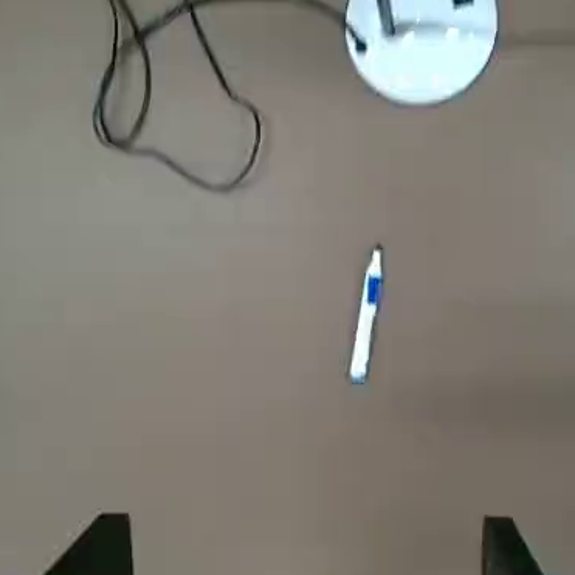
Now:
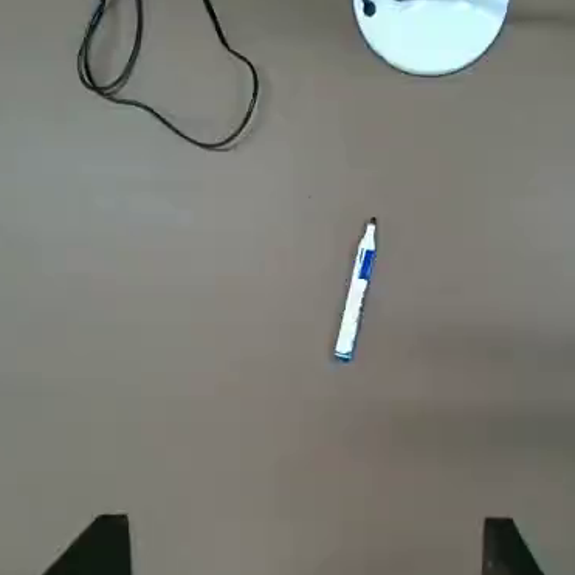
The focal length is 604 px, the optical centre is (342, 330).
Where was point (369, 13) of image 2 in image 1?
[362, 51]
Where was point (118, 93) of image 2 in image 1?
[133, 145]
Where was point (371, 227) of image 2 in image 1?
[377, 253]
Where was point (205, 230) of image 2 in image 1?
[220, 267]
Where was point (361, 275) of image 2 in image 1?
[370, 300]
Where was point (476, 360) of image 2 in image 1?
[486, 375]
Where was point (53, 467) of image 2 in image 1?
[94, 495]
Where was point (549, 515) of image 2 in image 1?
[568, 522]
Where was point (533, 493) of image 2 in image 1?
[551, 502]
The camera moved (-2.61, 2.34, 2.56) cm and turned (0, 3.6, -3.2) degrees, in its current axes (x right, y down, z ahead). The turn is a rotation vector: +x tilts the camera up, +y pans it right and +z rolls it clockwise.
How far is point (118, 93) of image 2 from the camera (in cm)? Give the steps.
In image 1: (133, 145)
Lens distortion: small
With the camera's turn undone = (133, 145) rotated by (0, -3.6, 3.2) degrees = (101, 128)
Shift in y = 128 - 93 = 35 px
Pixels from centre = 128 - 330 = -202 px
Depth = (focal length · move down - pixels from centre · move ahead) / shift = (604 · 2.34 - (-202) · 2.56) / 35 = (1413.36 - (-517.12)) / 35 = 1930.48 / 35 = 55.2 cm
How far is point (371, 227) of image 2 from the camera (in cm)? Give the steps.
In image 1: (377, 253)
Lens distortion: small
With the camera's turn undone = (377, 253) rotated by (0, -3.6, 3.2) degrees = (343, 254)
Shift in x = 343 - 371 = -28 px
Pixels from centre = 343 - 342 = 1 px
Depth = (focal length · move right - pixels from centre · move ahead) / shift = (604 · (-2.61) - 1 · 2.56) / (-28) = (-1576.44 - 2.56) / (-28) = -1579 / (-28) = 56.4 cm
